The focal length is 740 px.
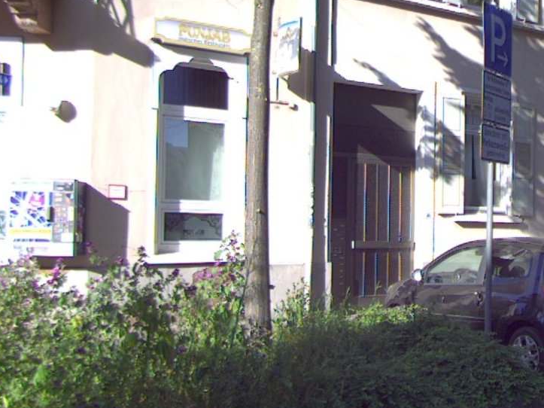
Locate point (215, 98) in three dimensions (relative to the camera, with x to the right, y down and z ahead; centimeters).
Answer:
(-85, -161, 1222)

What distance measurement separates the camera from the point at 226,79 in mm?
12283

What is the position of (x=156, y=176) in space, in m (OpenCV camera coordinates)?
(-1.70, -0.40, 11.83)

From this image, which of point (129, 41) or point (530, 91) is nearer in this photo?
point (129, 41)

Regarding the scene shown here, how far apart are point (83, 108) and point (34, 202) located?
145 cm

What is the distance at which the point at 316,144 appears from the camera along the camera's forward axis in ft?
41.8

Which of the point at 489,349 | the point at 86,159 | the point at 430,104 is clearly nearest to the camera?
the point at 489,349

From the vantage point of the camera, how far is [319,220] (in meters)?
12.7

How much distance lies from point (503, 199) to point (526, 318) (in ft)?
24.1

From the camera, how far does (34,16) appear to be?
36.7 ft

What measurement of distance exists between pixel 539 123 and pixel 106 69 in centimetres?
867

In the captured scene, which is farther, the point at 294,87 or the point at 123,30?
the point at 294,87

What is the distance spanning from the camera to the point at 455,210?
13.9 meters

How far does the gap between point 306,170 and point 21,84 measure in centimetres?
436

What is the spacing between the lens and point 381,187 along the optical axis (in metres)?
13.6

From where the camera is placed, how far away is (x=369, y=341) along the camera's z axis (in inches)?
261

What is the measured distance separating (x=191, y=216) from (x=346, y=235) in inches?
111

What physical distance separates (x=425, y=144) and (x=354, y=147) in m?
1.42

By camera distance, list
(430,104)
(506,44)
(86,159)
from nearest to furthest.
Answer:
1. (506,44)
2. (86,159)
3. (430,104)

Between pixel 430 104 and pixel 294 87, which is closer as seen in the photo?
pixel 294 87

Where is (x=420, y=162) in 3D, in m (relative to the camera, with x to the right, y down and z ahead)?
(2.77, -0.74, 13.67)

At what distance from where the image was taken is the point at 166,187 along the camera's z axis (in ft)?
39.5

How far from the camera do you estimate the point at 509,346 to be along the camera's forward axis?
6.53m
